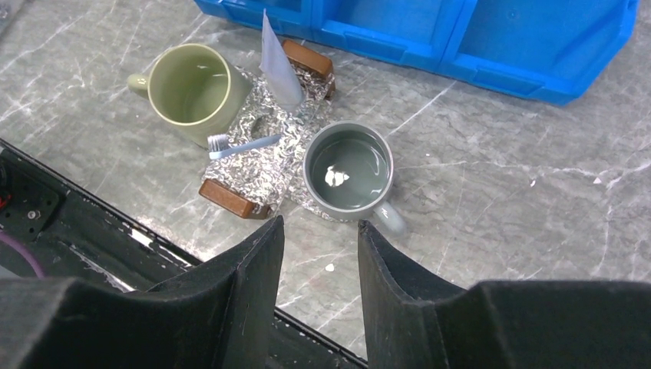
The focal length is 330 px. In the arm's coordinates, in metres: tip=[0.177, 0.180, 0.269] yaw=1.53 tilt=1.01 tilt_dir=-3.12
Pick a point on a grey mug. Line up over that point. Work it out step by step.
Grey mug: pixel (348, 157)
Where the gripper would land: (349, 228)
Error right in the picture: about 0.001 m
Error up in the picture: about 0.085 m
Picture right, in the arm's axes = (cos(yaw), sin(yaw)) = (cos(1.53), sin(1.53)) = (0.041, 0.999)
Picture up, in the arm's axes = (-sin(yaw), cos(yaw)) = (-0.999, 0.041)
Move = error right * picture right + error up * picture up = 0.001 * (0.041, 0.999) + 0.085 * (-0.999, 0.041) = (-0.085, 0.004) m
Goal = tip + move = (0.177, 0.180) + (-0.085, 0.004) = (0.092, 0.184) m
Length of the move = sqrt((-0.085)^2 + 0.004^2) = 0.085 m
Lined up to begin with (within 0.02 m)? 0.085 >= 0.02, so no
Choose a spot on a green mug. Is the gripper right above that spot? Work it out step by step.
Green mug: pixel (195, 88)
Where the gripper would land: (349, 228)
Error right in the picture: about -0.191 m
Error up in the picture: about 0.173 m
Picture right, in the arm's axes = (cos(yaw), sin(yaw)) = (cos(1.53), sin(1.53)) = (0.041, 0.999)
Picture up, in the arm's axes = (-sin(yaw), cos(yaw)) = (-0.999, 0.041)
Move = error right * picture right + error up * picture up = -0.191 * (0.041, 0.999) + 0.173 * (-0.999, 0.041) = (-0.181, -0.184) m
Goal = tip + move = (0.177, 0.180) + (-0.181, -0.184) = (-0.004, -0.004) m
Length of the move = sqrt((-0.181)^2 + (-0.184)^2) = 0.258 m
Lined up (within 0.02 m)? 0.258 >= 0.02, so no
